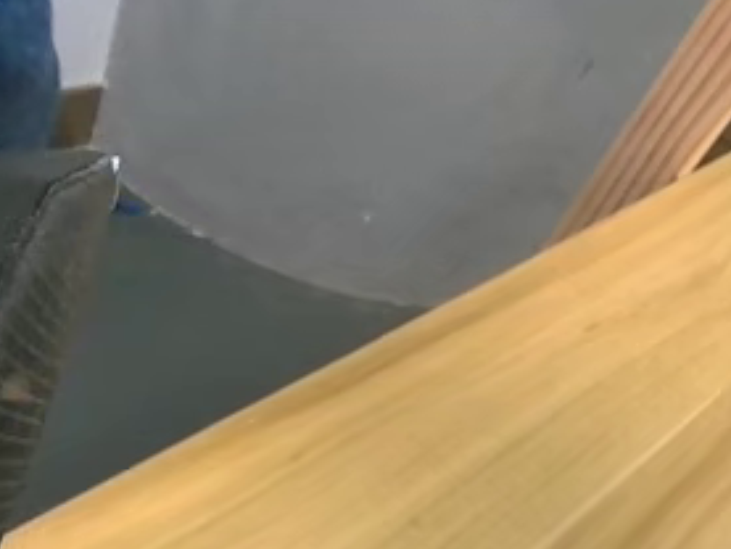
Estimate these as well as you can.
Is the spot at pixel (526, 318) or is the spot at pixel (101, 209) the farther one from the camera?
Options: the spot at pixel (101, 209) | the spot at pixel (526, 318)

the spot at pixel (526, 318)

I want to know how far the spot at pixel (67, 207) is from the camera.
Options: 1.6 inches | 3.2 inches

3.2 inches

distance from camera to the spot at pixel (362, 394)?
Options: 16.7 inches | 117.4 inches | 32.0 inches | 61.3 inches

16.7 inches

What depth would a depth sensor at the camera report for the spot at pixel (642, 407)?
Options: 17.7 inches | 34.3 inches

17.7 inches

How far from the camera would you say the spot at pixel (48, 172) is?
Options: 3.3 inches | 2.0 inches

3.3 inches

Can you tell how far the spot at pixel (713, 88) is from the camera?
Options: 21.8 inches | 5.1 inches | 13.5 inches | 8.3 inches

21.8 inches

